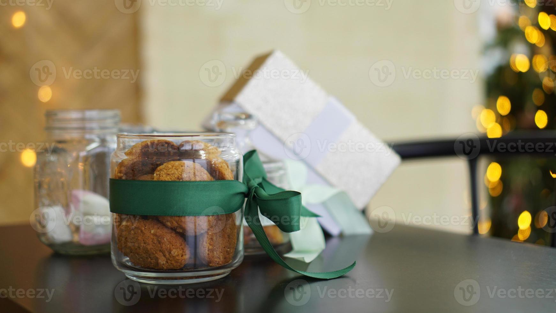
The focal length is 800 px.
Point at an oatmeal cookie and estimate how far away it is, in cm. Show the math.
Pixel: (152, 244)
Opposite edges: (116, 231), (187, 259)
Apparent size = √((187 − 116)² + (259 − 231)²) = 76 px
True size ≈ 5.1 cm
Depth = focal length × true size ÷ apparent size = 800 × 5.1 ÷ 76 = 53.7 cm
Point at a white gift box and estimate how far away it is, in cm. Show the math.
Pixel: (310, 130)
Opposite edges: (244, 70), (374, 190)
Apparent size = √((374 − 244)² + (190 − 70)²) = 177 px
True size ≈ 16.9 cm
Depth = focal length × true size ÷ apparent size = 800 × 16.9 ÷ 177 = 76.4 cm
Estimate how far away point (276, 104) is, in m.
0.751
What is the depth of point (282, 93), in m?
0.752
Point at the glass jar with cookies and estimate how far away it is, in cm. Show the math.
Pixel: (166, 224)
Opposite edges: (173, 134), (177, 283)
Apparent size = √((177 − 173)² + (283 − 134)²) = 149 px
True size ≈ 10.2 cm
Depth = focal length × true size ÷ apparent size = 800 × 10.2 ÷ 149 = 54.8 cm
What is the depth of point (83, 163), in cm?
65.2
